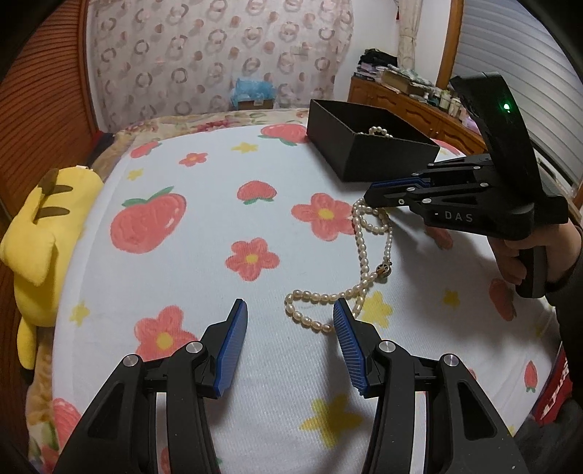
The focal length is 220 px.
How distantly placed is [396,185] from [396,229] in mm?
41

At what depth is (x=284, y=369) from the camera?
0.108 metres

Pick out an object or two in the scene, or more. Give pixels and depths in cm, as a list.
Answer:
- black box [368, 160]: 20.5 cm

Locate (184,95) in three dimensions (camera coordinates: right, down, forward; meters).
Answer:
(-0.918, -1.319, 1.441)

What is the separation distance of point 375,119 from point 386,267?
257 millimetres

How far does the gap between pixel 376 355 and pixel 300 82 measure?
223.5cm

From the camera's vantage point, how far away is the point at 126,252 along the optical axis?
0.477 ft

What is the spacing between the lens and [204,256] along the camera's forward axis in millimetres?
151

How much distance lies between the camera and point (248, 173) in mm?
219

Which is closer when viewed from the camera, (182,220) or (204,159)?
(182,220)

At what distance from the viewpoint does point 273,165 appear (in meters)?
0.233

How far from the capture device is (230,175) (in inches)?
8.46

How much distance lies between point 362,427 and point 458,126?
1.580 m

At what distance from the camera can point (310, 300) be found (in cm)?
13.7

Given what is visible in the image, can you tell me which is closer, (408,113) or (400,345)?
(400,345)

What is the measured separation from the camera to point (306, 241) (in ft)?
0.548

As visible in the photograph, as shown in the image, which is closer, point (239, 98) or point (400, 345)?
point (400, 345)

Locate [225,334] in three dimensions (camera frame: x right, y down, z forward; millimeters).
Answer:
(-28, 36, 87)
